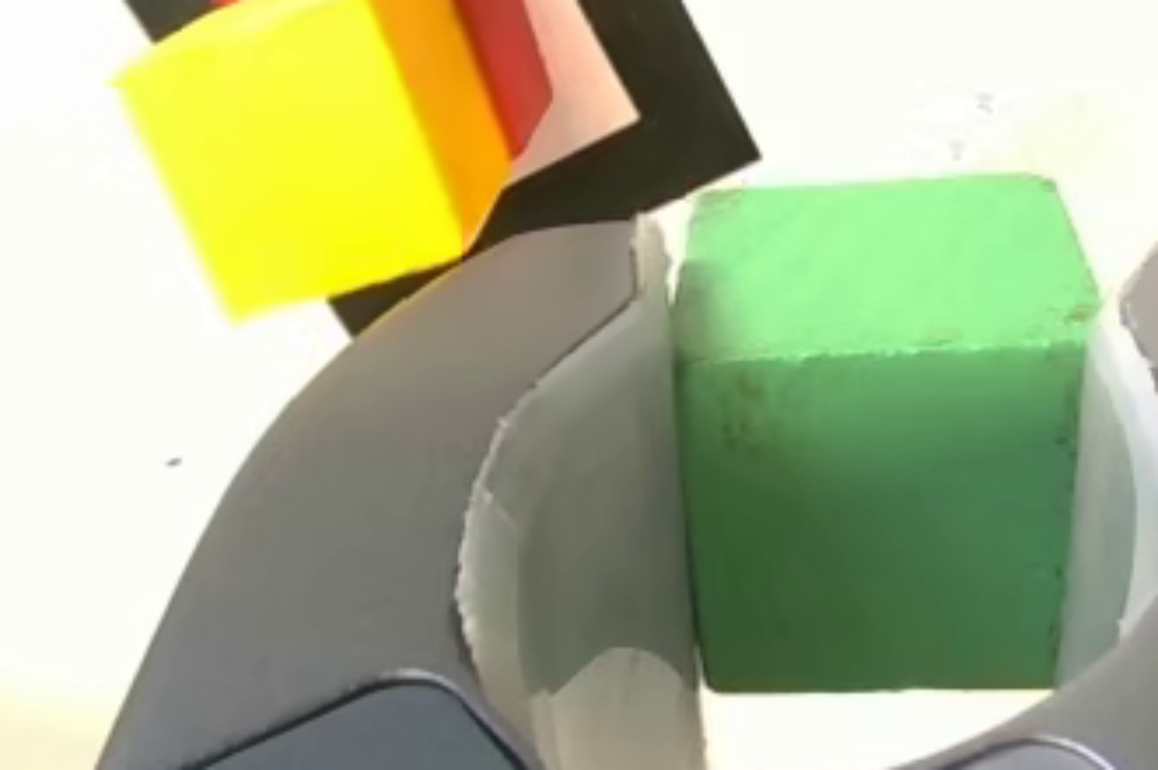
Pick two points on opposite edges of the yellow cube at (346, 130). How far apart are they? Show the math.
Actual span ≈ 5.1 cm
Opposite edges: (173, 193), (482, 81)
Apparent span = sqrt((482 - 173)^2 + (193 - 81)^2) = 329 px
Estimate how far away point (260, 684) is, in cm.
7.6
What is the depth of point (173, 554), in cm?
32.5
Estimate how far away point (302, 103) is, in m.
0.189
